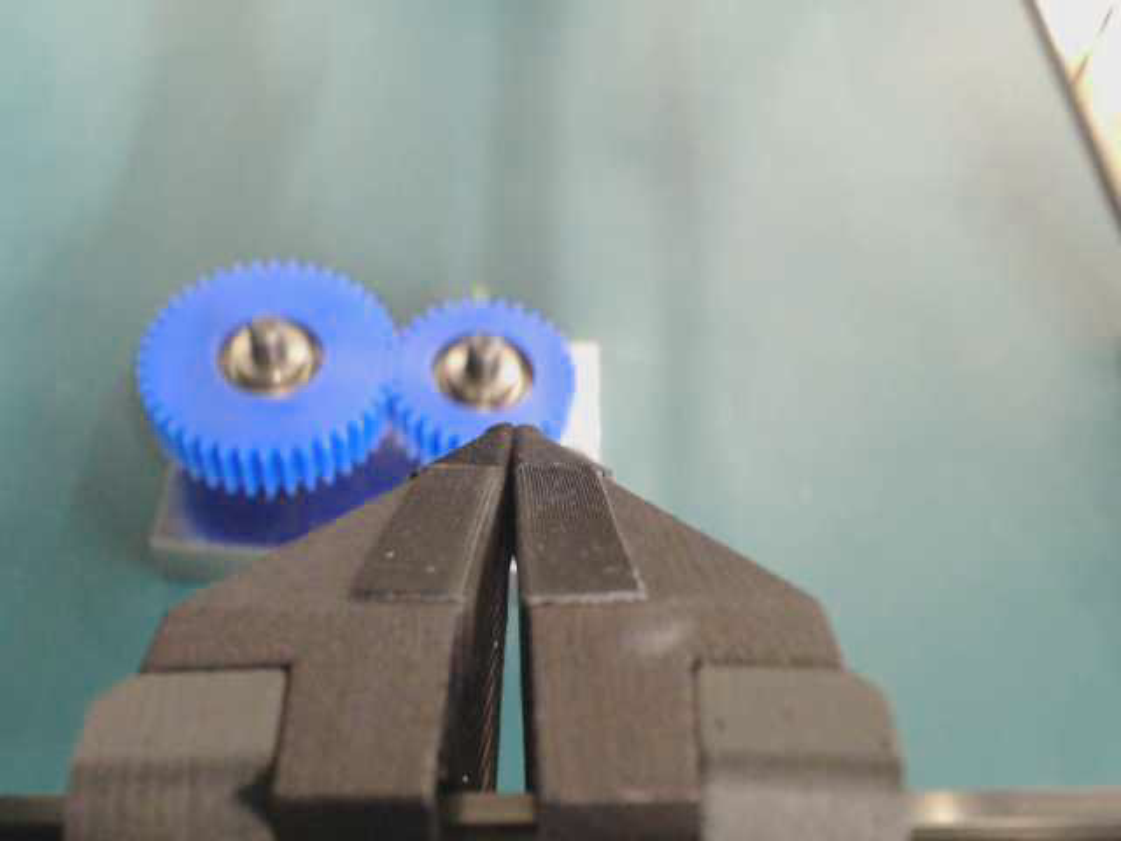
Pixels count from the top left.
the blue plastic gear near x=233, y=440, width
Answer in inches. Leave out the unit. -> 3.0
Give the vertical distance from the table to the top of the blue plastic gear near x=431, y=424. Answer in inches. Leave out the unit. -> 2.6
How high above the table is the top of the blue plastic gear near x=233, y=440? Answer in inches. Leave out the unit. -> 2.6
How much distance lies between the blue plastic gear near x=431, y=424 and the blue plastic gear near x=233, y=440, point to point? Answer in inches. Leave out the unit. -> 2.3
